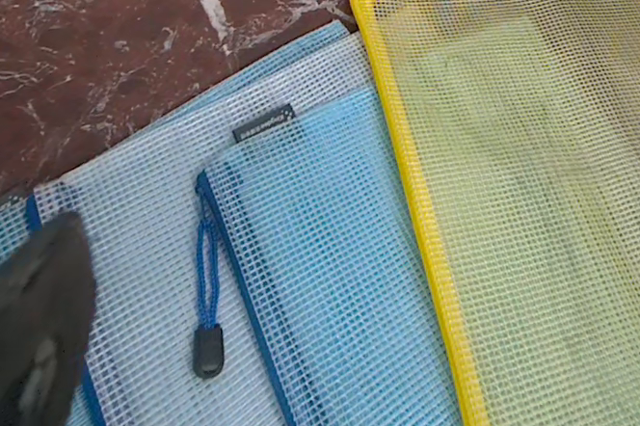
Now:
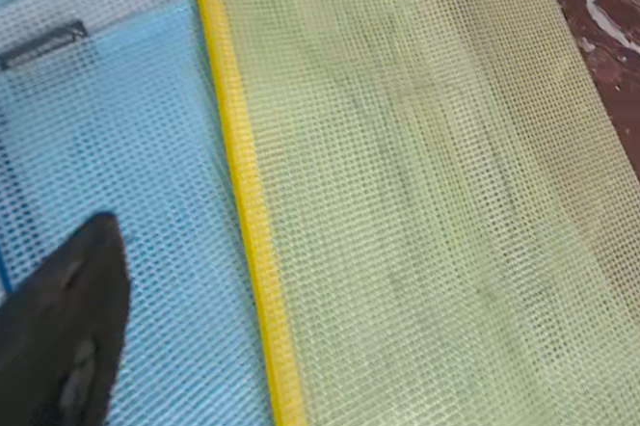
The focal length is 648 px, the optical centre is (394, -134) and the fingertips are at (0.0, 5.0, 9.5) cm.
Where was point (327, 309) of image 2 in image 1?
[510, 363]
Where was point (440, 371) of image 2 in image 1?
out of view
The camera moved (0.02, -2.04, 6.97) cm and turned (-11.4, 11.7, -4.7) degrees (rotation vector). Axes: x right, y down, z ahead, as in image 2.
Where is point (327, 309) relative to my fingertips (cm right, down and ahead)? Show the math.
Same point in image 1: (510, 363)
Lens distortion: small
Without the rotation = (510, 363) rotated by (11.4, -11.7, 4.7) degrees = (340, 182)
Shift in y = 182 - 309 = -127 px
Pixels from centre = 182 - (-134) = 316 px
Depth = (focal length · move down - pixels from centre · move ahead) / shift = (648 · (-2.04) - 316 · 6.97) / (-127) = (-1321.92 - 2202.52) / (-127) = -3524.44 / (-127) = 27.8 cm
Right of the camera ≈ -2.9 cm
Down from the camera ≈ 17.9 cm
Offset = (right, down, depth) - fingertips = (-2.9, 17.9, 27.8) - (0.0, 5.0, 9.5) = (-2.9, 12.9, 18.3) cm
Is that point where the fingertips would close? no
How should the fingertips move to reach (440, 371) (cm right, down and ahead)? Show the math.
Same point in image 1: out of view, so can't triangulate
Estimated depth ≈ 27.9 cm
Right of the camera ≈ 2.0 cm
Down from the camera ≈ 20.4 cm
Offset = (right, down, depth) - fingertips = (2.0, 20.4, 27.9) - (0.0, 5.0, 9.5) = (2.0, 15.4, 18.4) cm
Is that point where the fingertips would close? no
